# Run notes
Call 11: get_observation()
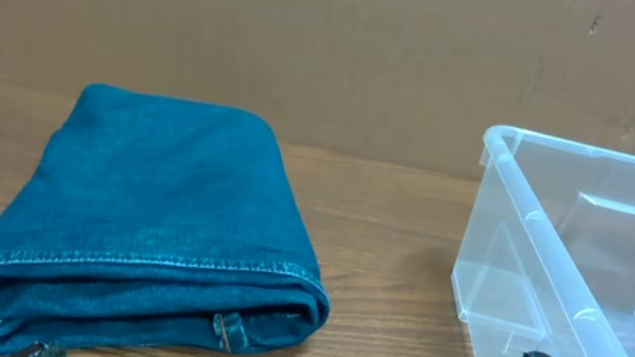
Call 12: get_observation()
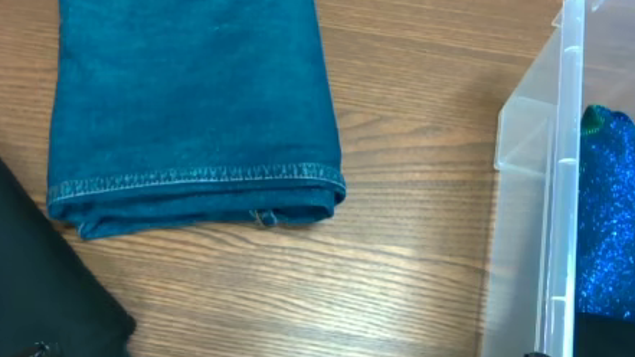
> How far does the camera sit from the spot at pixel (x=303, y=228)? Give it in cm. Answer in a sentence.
The spot at pixel (x=303, y=228) appears at a camera distance of 37.7 cm.
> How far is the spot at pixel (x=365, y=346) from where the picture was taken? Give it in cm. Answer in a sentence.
The range from the camera to the spot at pixel (x=365, y=346) is 34.6 cm.
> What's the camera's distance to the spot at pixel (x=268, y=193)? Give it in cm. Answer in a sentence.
The image puts the spot at pixel (x=268, y=193) at a depth of 32.9 cm.
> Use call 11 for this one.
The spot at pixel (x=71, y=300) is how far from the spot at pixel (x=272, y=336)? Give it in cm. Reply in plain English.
Straight-line distance, the spot at pixel (x=272, y=336) to the spot at pixel (x=71, y=300): 12.0 cm.
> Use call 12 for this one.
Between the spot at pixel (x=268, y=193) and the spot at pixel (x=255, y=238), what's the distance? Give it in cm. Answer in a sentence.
The vector from the spot at pixel (x=268, y=193) to the spot at pixel (x=255, y=238) has a length of 5.7 cm.
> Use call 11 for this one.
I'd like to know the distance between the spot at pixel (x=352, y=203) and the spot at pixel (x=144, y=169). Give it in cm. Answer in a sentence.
As the crow flies, the spot at pixel (x=352, y=203) to the spot at pixel (x=144, y=169) is 22.2 cm.
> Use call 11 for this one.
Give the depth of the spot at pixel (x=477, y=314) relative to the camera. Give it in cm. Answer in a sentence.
The spot at pixel (x=477, y=314) is at a depth of 34.4 cm.
